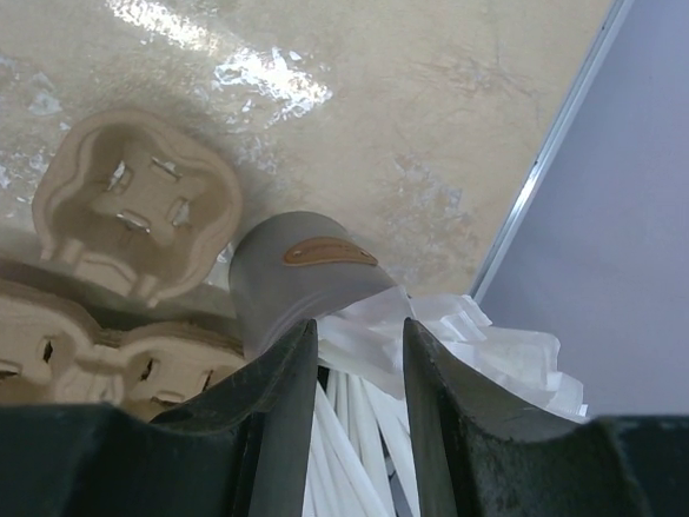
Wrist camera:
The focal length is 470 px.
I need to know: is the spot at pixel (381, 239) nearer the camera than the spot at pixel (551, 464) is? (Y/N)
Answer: N
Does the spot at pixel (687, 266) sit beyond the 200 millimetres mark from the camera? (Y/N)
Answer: Y
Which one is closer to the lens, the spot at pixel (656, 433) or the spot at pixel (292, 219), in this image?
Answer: The nearer one is the spot at pixel (656, 433).
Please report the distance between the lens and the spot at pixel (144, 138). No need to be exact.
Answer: The spot at pixel (144, 138) sits about 277 millimetres away.
